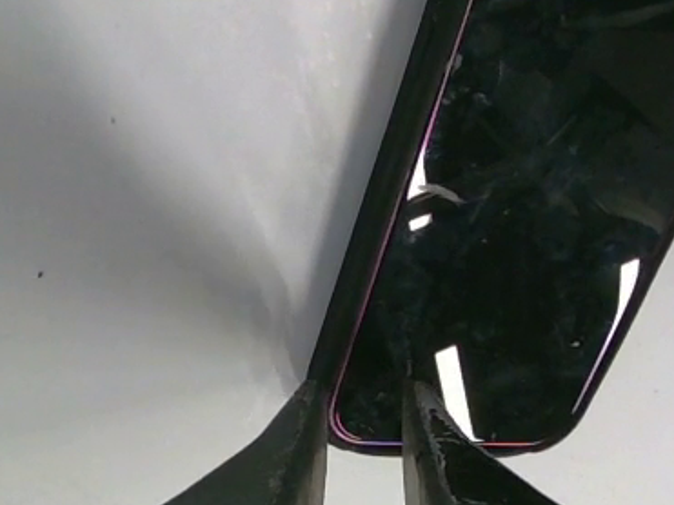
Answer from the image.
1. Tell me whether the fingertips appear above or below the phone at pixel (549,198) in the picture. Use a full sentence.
In the picture, the fingertips are below the phone at pixel (549,198).
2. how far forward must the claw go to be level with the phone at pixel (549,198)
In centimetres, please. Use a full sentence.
Looking down the gripper's axis, the fingertips are behind the phone at pixel (549,198) by 3.3cm.
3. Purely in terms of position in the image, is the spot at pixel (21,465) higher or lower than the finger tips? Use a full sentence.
The spot at pixel (21,465) is lower in the image.
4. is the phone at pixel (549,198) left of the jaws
Nope
